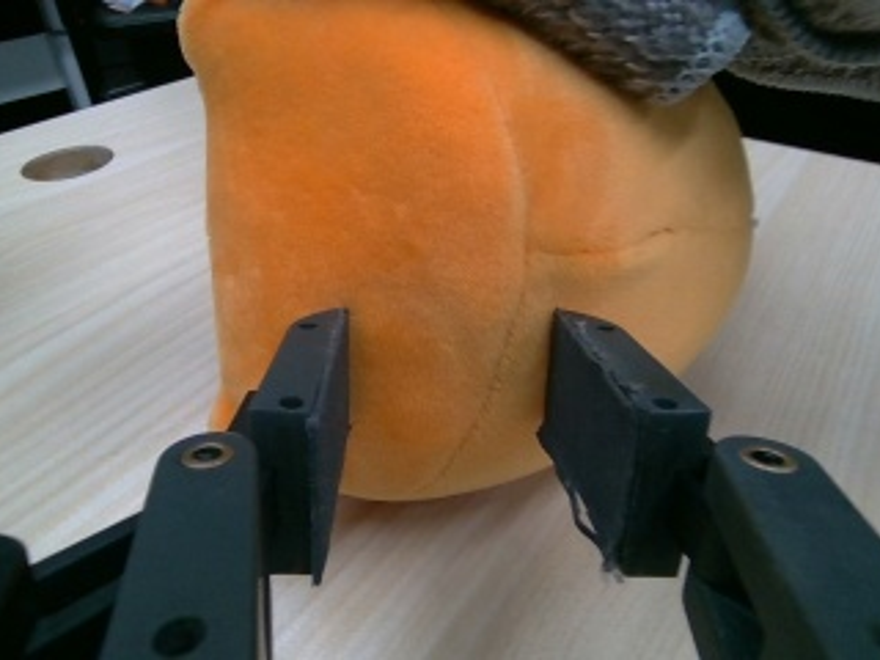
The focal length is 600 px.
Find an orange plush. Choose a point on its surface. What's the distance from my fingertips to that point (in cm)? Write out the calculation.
Where the fingertips would meet: pixel (449, 369), depth ≈ 11.4 cm
Orange plush: pixel (452, 193), depth ≈ 11.5 cm
Forward = object depth − fingertip depth = 11.5 − 11.4 = 0.1 cm
Right of the fingertips ≈ 0.1 cm
Down from the fingertips ≈ -3.4 cm
Total distance = √(forward² + right² + down²) = √(0.1² + 0.1² + (-3.4)²) = 3.4 cm
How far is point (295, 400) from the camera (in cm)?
7.5
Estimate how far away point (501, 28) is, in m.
0.117
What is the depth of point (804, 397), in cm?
17.9
